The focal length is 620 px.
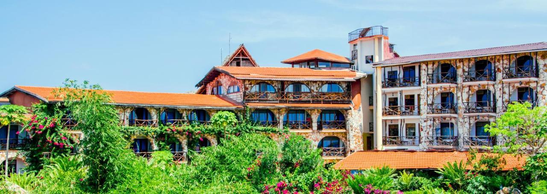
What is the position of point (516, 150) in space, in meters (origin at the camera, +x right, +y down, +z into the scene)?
(13.08, 2.86, 33.19)

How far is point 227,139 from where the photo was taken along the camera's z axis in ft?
153

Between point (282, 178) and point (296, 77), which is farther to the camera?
point (296, 77)

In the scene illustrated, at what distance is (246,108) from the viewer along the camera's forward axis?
47438mm

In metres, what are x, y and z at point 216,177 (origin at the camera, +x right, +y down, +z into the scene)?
(-3.31, 4.74, 36.12)

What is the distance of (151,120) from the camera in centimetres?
4462

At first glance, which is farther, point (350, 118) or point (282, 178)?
point (350, 118)

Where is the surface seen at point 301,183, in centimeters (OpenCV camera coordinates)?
(152, 480, 3409)

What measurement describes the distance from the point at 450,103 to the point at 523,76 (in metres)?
5.79

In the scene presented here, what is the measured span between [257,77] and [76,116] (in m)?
17.8

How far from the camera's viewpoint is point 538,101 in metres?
42.9

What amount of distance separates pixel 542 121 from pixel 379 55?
21.4 metres

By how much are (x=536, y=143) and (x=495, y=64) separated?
38.1ft

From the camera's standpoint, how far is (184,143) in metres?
45.6

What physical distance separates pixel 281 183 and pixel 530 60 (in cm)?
2145

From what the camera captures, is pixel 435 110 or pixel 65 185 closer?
pixel 65 185

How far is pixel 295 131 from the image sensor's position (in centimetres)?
4856

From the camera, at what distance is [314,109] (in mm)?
49000

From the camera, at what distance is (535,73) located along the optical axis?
43.1 m

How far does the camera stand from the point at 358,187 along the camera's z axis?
3306 cm

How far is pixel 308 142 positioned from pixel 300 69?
15798 millimetres
